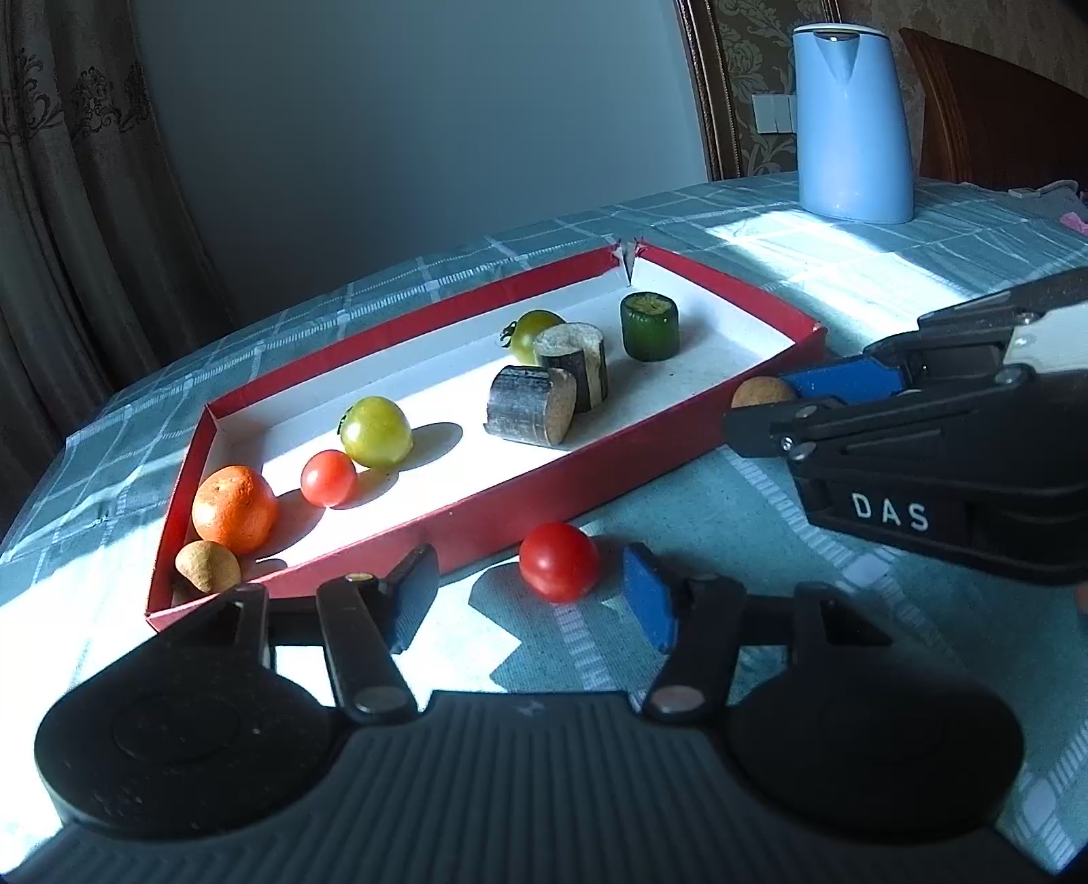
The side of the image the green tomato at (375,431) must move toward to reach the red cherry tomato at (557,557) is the right.
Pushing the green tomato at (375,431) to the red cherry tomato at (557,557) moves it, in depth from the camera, closer
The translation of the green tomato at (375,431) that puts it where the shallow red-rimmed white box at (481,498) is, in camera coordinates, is 5.5 cm right, 2.2 cm down and 6.2 cm back.
